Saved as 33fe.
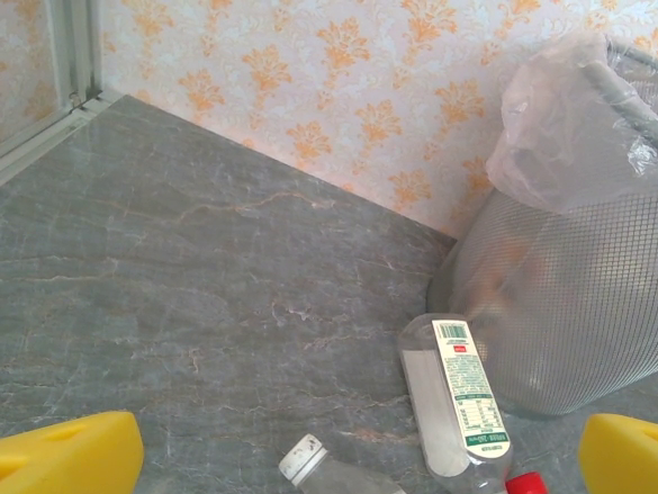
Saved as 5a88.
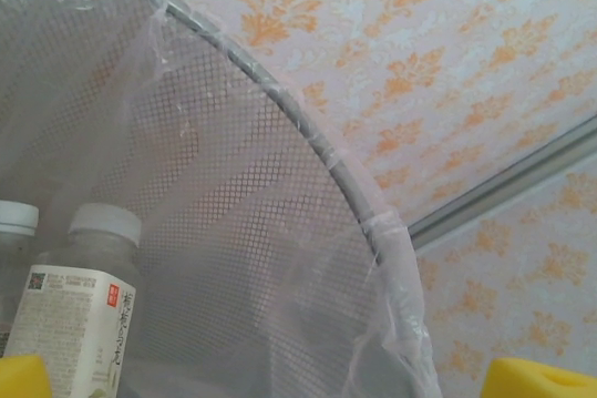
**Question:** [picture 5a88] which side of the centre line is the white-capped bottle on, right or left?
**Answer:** Left.

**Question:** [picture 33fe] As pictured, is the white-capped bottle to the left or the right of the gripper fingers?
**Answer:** Right.

